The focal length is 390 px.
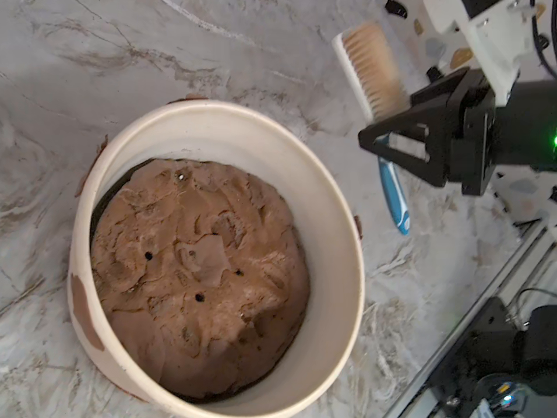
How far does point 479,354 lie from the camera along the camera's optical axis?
568 mm

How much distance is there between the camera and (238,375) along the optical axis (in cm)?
29.3

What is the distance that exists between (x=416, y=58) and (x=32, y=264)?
2.387ft

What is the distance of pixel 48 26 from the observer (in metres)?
0.40

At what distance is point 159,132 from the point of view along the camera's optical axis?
0.27 meters

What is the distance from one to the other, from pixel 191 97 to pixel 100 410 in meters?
0.34

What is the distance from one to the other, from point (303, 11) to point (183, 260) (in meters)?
0.47

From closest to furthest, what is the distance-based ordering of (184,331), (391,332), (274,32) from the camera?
(184,331) → (391,332) → (274,32)

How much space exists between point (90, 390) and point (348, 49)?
0.36m

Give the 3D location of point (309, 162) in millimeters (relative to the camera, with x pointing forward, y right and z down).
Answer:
(310, 20, -32)

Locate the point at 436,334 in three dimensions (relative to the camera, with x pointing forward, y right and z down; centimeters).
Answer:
(57.4, 20.8, 16.3)

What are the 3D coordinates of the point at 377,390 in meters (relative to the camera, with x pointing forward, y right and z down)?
(0.494, 0.115, 0.209)

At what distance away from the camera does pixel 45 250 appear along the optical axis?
0.33 m

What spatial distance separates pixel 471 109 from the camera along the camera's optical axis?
12.14 inches

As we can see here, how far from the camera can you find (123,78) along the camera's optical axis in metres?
0.43

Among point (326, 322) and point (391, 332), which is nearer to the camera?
point (326, 322)

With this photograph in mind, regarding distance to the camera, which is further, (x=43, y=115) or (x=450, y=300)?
(x=450, y=300)

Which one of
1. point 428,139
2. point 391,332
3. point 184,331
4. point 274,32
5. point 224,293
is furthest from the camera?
point 274,32

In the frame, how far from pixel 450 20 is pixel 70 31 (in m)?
0.37

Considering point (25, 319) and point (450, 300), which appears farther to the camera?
point (450, 300)

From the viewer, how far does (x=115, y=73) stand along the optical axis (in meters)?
0.43

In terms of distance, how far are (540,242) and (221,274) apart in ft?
2.15

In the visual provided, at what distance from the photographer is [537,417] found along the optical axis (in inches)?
24.70
